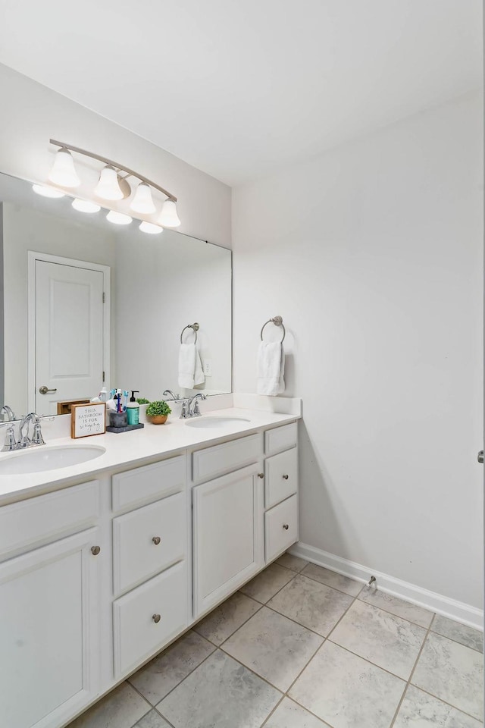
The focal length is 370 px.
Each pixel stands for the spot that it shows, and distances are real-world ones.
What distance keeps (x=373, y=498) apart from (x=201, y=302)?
151 cm

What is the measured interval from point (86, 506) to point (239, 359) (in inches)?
58.3

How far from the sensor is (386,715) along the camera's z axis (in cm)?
123

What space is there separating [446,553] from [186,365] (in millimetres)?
1646

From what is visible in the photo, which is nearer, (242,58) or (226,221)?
(242,58)

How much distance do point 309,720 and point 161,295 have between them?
1.94 metres

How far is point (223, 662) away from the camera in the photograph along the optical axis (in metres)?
1.45

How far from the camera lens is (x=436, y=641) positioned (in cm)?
155

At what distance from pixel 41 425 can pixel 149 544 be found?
68cm

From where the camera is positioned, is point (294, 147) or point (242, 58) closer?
point (242, 58)

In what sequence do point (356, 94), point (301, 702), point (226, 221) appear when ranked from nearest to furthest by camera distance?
point (301, 702), point (356, 94), point (226, 221)

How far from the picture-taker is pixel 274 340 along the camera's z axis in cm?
231

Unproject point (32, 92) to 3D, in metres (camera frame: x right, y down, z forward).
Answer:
(-0.87, -1.13, 1.52)

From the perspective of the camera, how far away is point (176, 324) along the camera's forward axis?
2.21 metres

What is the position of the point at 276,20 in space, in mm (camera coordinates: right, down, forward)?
(117, -1197, 1278)

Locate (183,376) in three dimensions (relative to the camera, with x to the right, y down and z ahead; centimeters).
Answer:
(-36, 8, 222)

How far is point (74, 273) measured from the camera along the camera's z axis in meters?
1.70

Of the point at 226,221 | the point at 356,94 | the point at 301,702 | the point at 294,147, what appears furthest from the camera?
the point at 226,221

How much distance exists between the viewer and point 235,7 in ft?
4.06

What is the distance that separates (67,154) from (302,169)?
129 cm

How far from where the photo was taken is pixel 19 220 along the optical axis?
1520 millimetres

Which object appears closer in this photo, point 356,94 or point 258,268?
point 356,94

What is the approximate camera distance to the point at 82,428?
64.4 inches
